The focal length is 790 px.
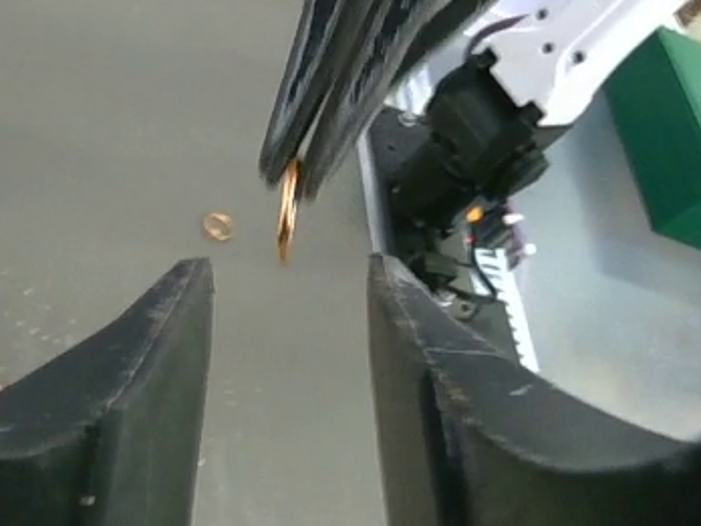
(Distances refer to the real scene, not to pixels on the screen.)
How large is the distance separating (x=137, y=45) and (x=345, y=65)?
47.8 cm

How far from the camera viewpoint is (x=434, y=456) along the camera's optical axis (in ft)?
0.273

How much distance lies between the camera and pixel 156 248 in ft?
1.603

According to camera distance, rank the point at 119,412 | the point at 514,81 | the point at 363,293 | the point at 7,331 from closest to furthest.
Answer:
1. the point at 119,412
2. the point at 7,331
3. the point at 514,81
4. the point at 363,293

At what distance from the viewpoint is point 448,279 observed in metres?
0.598

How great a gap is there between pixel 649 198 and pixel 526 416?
2.558 feet

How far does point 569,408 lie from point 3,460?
0.185 ft

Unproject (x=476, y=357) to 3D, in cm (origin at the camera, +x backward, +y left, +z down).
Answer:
(-9.9, -1.5, 1.1)

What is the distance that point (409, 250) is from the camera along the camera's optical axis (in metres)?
0.594

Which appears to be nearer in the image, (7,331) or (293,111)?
(293,111)

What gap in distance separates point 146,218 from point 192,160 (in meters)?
0.065

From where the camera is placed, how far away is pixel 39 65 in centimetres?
51.1

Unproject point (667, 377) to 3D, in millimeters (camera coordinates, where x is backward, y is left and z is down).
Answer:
(-691, -262, 93)

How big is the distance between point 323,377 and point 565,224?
32.4cm

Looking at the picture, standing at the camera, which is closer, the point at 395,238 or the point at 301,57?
the point at 301,57

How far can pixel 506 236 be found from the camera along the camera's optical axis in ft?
2.213

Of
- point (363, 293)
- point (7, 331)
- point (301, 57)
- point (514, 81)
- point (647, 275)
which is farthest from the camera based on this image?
point (647, 275)

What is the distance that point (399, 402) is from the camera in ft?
0.354

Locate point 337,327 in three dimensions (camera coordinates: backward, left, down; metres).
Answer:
(-0.536, 0.010, 0.042)

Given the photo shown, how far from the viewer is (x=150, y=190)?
510 millimetres

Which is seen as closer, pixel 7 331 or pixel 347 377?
pixel 7 331

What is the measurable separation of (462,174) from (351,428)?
192 millimetres

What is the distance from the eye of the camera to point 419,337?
0.344 ft
